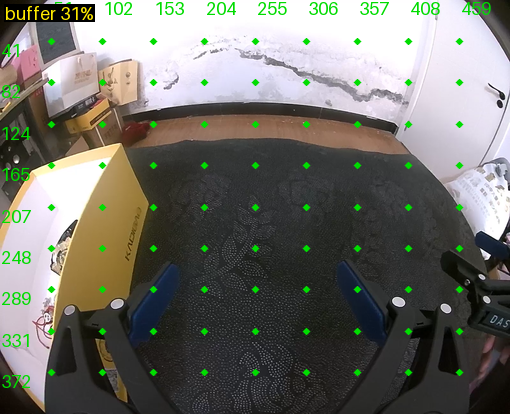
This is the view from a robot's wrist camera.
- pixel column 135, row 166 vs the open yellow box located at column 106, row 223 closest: the open yellow box located at column 106, row 223
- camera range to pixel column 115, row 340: 42 mm
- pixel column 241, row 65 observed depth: 1106 mm
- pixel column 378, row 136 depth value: 1381 mm
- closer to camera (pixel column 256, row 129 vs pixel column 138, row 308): pixel column 138, row 308
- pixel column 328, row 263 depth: 214 mm
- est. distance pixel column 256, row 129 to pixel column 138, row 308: 1341 mm
